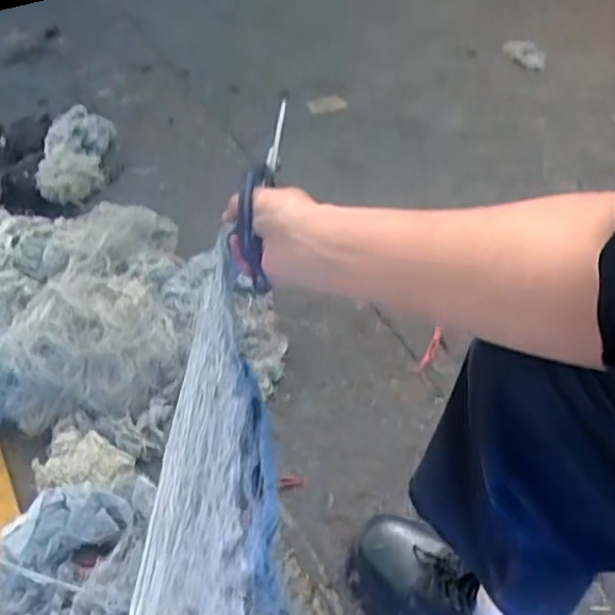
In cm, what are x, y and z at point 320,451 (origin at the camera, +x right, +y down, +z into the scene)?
(1.8, 19.4, 88.9)

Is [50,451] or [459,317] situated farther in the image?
[50,451]

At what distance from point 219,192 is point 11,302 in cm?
50.7

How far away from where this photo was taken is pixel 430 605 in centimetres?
68.8

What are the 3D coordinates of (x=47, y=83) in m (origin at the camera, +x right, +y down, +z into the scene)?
(-0.685, -0.590, 1.737)

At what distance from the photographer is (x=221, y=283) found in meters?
0.495

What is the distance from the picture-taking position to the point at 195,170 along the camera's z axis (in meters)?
1.501

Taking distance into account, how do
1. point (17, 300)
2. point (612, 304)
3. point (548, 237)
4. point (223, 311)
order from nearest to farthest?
point (612, 304), point (548, 237), point (223, 311), point (17, 300)

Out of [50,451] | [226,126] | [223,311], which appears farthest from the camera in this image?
[226,126]

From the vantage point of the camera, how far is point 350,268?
0.434 metres

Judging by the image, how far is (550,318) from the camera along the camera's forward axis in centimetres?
35.8

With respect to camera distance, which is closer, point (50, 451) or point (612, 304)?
point (612, 304)

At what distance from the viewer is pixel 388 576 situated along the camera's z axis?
2.407 ft

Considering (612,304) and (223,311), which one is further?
(223,311)

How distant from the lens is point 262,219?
0.479 m

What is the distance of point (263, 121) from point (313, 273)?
3.191ft

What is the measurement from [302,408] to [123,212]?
453 mm

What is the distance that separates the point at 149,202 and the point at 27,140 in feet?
0.973

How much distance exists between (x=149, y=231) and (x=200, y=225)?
273 millimetres

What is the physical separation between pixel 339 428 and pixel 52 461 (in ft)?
1.262

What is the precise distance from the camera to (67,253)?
99.9cm

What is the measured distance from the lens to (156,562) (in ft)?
1.120

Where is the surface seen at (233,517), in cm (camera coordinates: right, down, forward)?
(-5.2, 14.7, 46.1)
